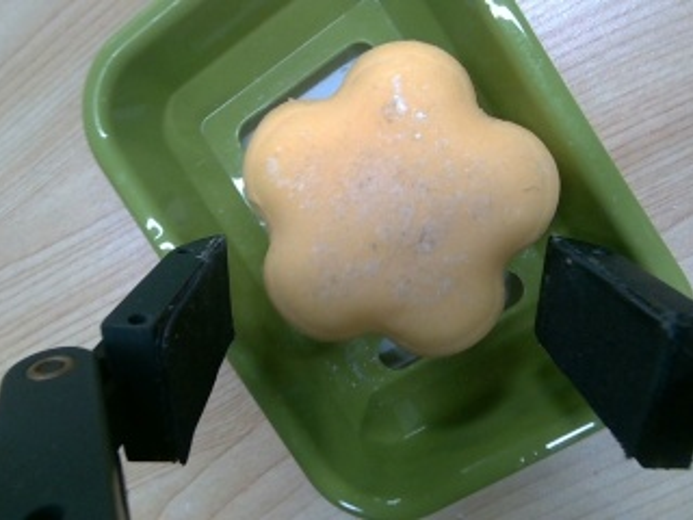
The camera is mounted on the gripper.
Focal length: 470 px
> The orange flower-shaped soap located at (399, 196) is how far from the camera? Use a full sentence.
The range from the camera to the orange flower-shaped soap located at (399, 196) is 7.8 centimetres.
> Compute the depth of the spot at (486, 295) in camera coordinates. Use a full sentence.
From where the picture was taken, the spot at (486, 295) is about 8.3 centimetres away.
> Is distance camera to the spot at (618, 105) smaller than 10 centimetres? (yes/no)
no
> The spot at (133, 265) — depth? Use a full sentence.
Judging by eye, the spot at (133, 265) is 14.6 centimetres from the camera.
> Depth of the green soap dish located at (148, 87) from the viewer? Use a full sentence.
From where the picture was taken, the green soap dish located at (148, 87) is about 11.3 centimetres away.
